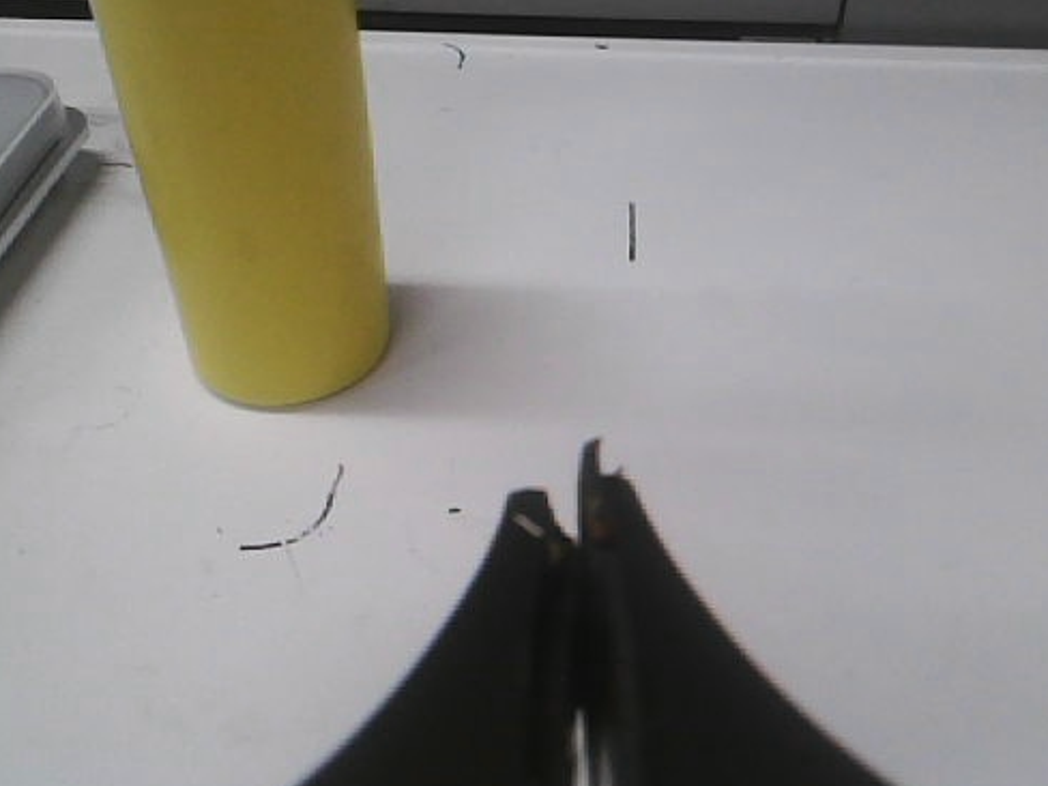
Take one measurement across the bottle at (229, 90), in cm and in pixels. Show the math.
Actual size ≈ 6.1 cm
Edge pixels: (120, 110), (361, 68)
Size in the image = √((361 - 120)² + (110 - 68)²) = 245 px
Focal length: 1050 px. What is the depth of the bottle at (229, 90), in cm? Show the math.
Distance from the camera = focal length × actual size / size in the image = 1050 × 6.1 / 245 = 26.1 cm
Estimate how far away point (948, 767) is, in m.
0.236
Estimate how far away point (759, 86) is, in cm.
48.8
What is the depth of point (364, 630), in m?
0.261
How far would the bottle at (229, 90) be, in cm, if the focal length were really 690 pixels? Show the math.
Distance from the camera = focal length × actual size / size in the image = 690 × 6.1 / 245 = 17.2 cm
